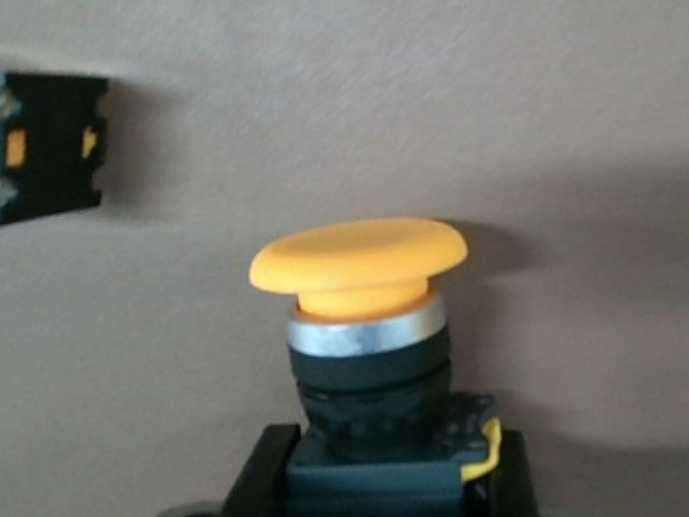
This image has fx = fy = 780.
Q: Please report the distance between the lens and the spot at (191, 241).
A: 17.6 centimeters.
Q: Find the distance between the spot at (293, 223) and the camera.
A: 16.8 centimeters.
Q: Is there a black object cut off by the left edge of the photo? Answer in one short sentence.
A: Yes, a black object is cut off by the left edge.
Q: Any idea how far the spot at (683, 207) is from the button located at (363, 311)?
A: 6.5 centimeters.
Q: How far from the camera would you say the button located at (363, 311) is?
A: 13.6 centimeters.
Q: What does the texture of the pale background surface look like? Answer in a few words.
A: Finely grained, slightly bumpy
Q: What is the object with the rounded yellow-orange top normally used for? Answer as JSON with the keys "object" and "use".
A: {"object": "push button", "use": "pressed by hand to operate or stop a machine or circuit"}
